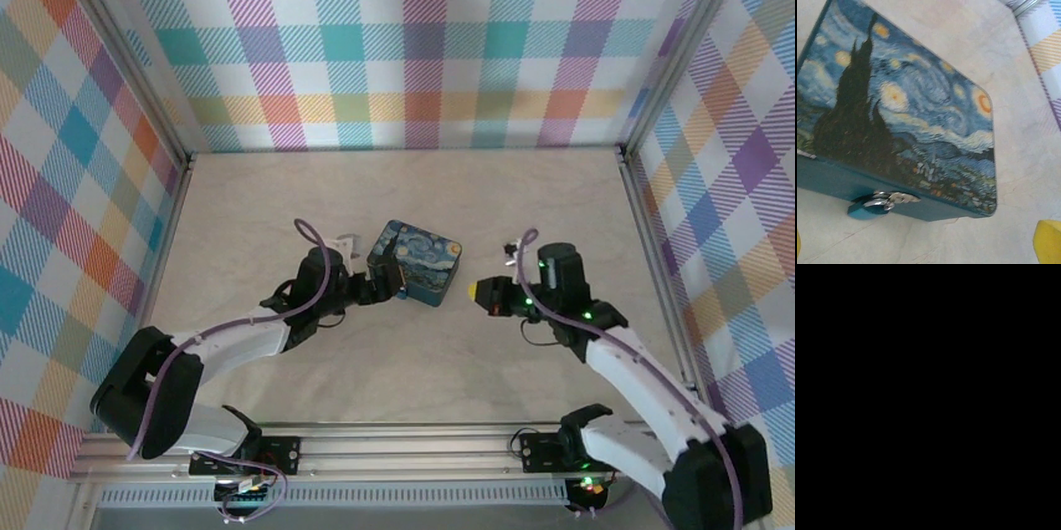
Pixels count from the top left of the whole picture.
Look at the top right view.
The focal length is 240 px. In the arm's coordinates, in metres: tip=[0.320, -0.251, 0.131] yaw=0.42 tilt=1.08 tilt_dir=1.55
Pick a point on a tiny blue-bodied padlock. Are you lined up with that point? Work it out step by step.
Tiny blue-bodied padlock: at (870, 205)
Spot straight below the gripper: (819, 247)
Offset right in the image ≈ 0.022 m
Offset up in the image ≈ 0.027 m
Image right, in the arm's axes = (cos(yaw), sin(yaw)) = (cos(0.42), sin(0.42)) = (0.913, 0.408)
Image up, in the arm's axes = (-sin(yaw), cos(yaw)) = (-0.408, 0.913)
Move = offset right × image right + offset up × image up = 0.022 × (0.913, 0.408) + 0.027 × (-0.408, 0.913) = (0.009, 0.034) m
Target = tip + move = (0.320, -0.251) + (0.009, 0.034) = (0.329, -0.217) m
Length of the move = √(0.009² + 0.034²) = 0.035 m
Lined up (within 0.02 m)? 0.035 ≥ 0.02, so no
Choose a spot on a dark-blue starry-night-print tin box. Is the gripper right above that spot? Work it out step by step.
Dark-blue starry-night-print tin box: at (906, 114)
Spot straight below the gripper: (819, 247)
Offset right in the image ≈ 0.019 m
Offset up in the image ≈ 0.081 m
Image right, in the arm's axes = (cos(yaw), sin(yaw)) = (cos(0.42), sin(0.42)) = (0.913, 0.408)
Image up, in the arm's axes = (-sin(yaw), cos(yaw)) = (-0.408, 0.913)
Move = offset right × image right + offset up × image up = 0.019 × (0.913, 0.408) + 0.081 × (-0.408, 0.913) = (-0.016, 0.082) m
Target = tip + move = (0.320, -0.251) + (-0.016, 0.082) = (0.304, -0.169) m
Length of the move = √((-0.016)² + 0.082²) = 0.084 m
Lined up (within 0.02 m)? 0.084 ≥ 0.02, so no
